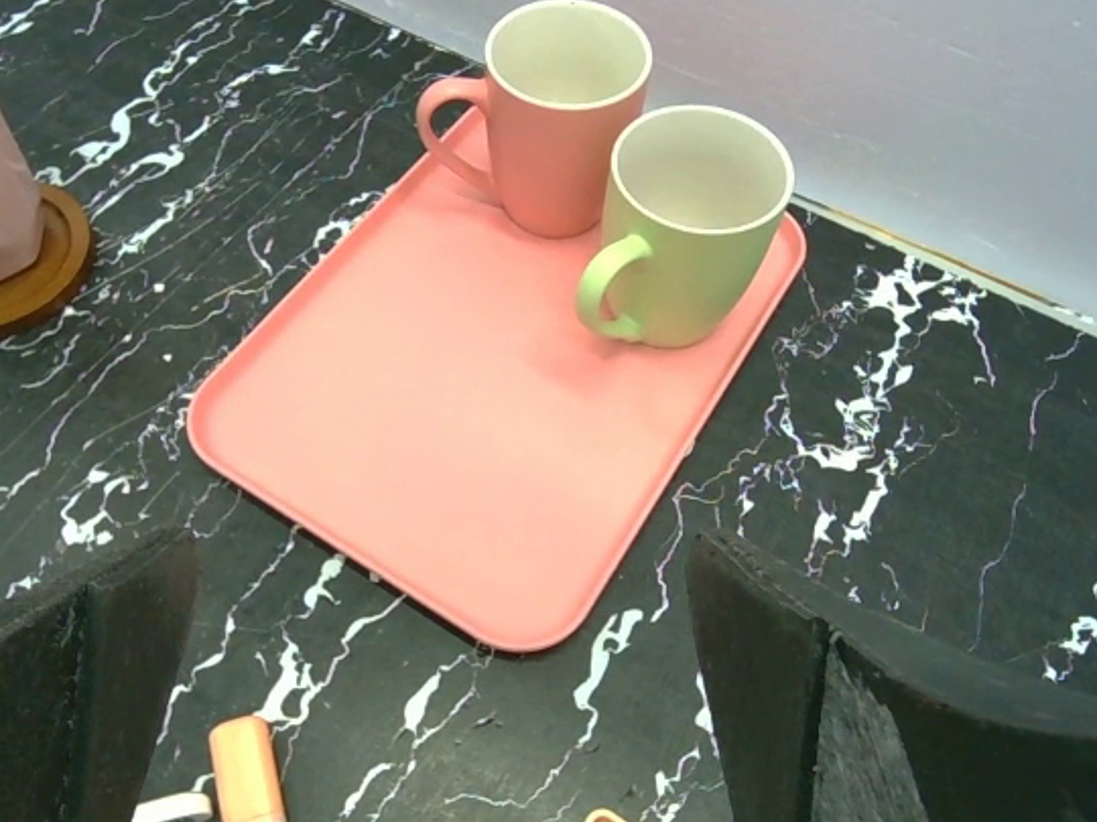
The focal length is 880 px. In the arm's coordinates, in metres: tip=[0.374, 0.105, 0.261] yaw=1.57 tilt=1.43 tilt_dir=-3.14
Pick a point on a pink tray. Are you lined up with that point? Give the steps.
Pink tray: pixel (460, 433)
Where the gripper would land if lowered vertically: (460, 801)
Error right in the picture ~ 0.000 m
Error up in the picture ~ 0.172 m
Picture right, in the arm's axes = (cos(yaw), sin(yaw)) = (cos(1.57), sin(1.57)) = (0.001, 1.000)
Picture up, in the arm's axes = (-sin(yaw), cos(yaw)) = (-1.000, 0.001)
Move = error right * picture right + error up * picture up = 0.000 * (0.001, 1.000) + 0.172 * (-1.000, 0.001) = (-0.172, 0.000) m
Target = tip + move = (0.374, 0.105) + (-0.172, 0.000) = (0.202, 0.105) m
Length of the move = sqrt((-0.172)**2 + 0.000**2) = 0.172 m
Lined up (within 0.02 m)? 0.172 >= 0.02, so no
